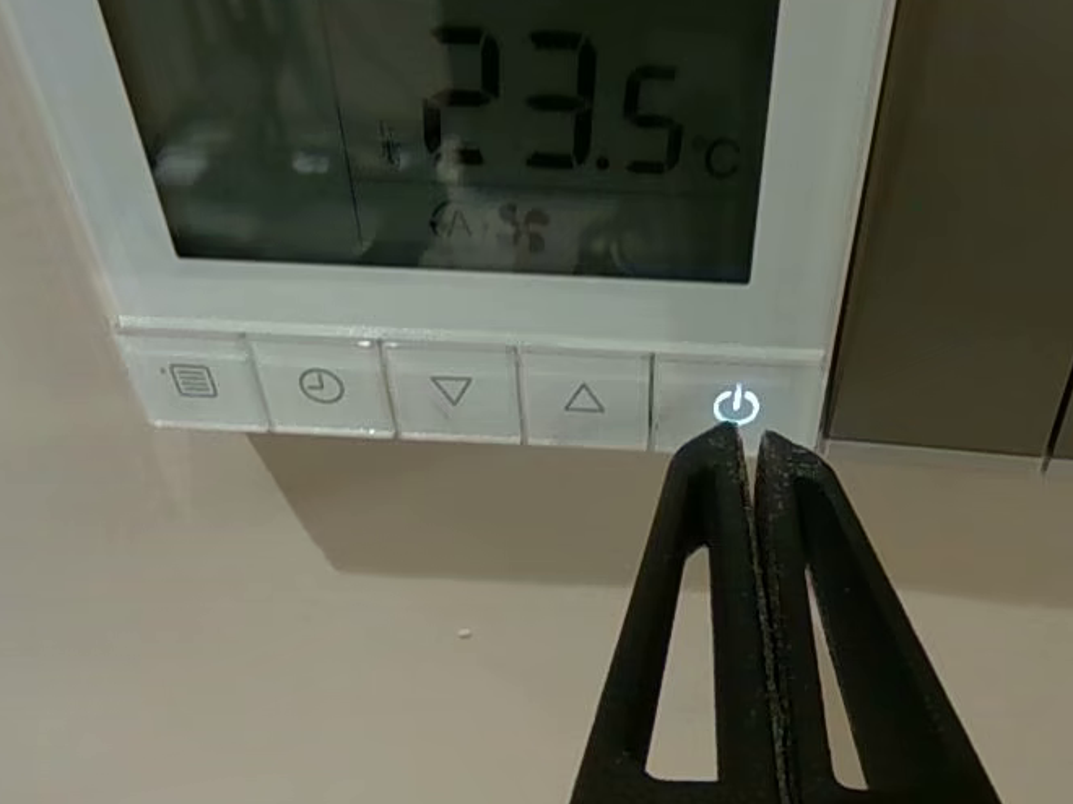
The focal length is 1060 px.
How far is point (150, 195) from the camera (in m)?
0.115
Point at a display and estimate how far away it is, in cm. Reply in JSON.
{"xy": [447, 80], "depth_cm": 10.5}
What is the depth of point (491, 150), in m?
0.110
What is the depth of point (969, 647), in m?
0.187
